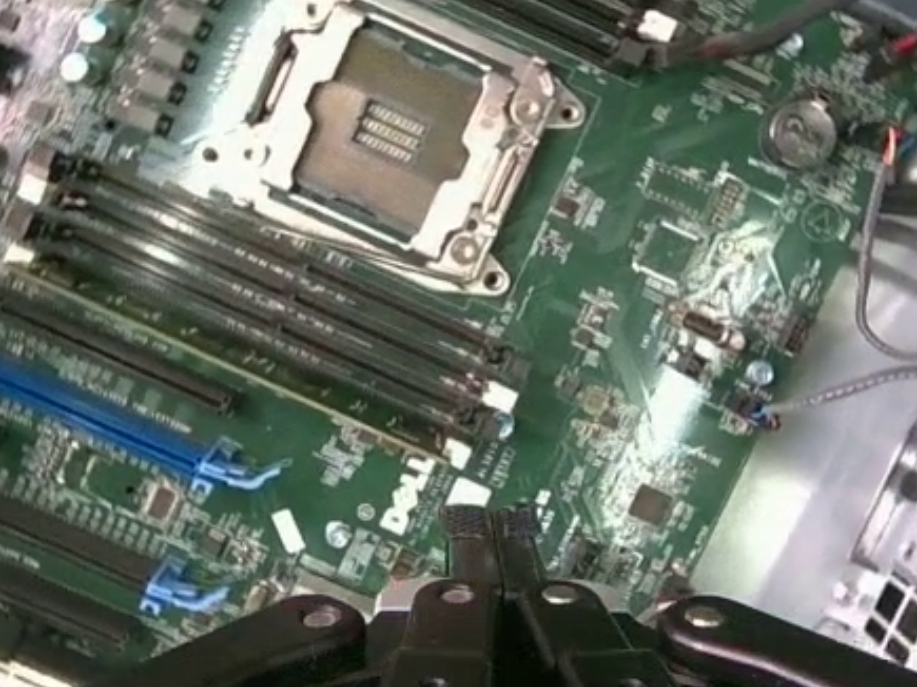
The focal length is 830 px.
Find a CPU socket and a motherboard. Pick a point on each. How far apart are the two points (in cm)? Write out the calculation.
CPU socket: at (386, 140), depth: about 25.2 cm
Motherboard: at (306, 213), depth: about 25.4 cm
Difference across the image: about 3.3 cm
Depth difference = 25.4 - 25.2 = 0.2 cm
Straight-line distance = sqrt(difference across the image^2 + depth difference^2) = sqrt(3.3^2 + 0.2^2) = 3.3 cm
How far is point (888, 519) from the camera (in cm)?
27.8
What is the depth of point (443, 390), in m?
0.26
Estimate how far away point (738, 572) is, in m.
0.28
